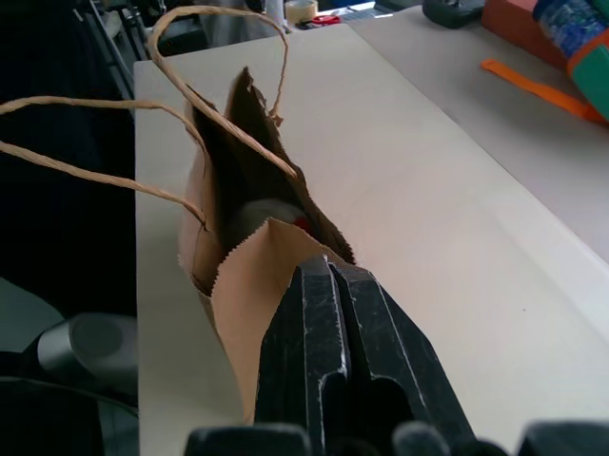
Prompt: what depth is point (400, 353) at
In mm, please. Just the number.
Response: 61

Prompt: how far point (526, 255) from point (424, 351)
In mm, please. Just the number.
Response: 308

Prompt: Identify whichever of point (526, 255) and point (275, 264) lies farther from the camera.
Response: point (526, 255)

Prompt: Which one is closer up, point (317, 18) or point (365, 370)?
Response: point (365, 370)

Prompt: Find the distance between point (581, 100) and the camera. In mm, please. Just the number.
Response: 460

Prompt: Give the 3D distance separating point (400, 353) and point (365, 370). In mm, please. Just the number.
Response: 7

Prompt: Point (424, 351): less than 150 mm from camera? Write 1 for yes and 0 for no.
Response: 1

